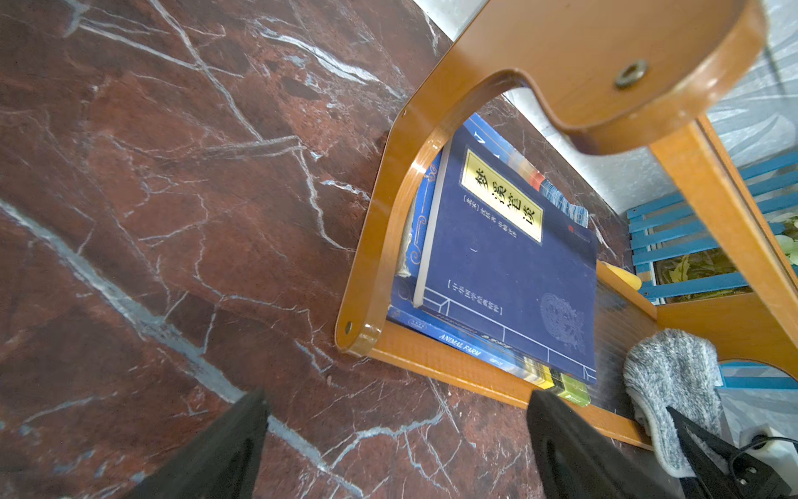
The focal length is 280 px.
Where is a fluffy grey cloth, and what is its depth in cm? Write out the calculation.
Location: (671, 369)
Edges: (635, 410), (718, 395)
Size in pixels = √((718 − 635)² + (410 − 395)²) = 84 px
Real size ≈ 9.0 cm
Depth = focal length × real size ÷ size in pixels = 280 × 9.0 ÷ 84 = 30.0 cm
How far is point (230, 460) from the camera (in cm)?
7.6
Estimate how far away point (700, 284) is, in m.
0.41
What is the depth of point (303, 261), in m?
0.17
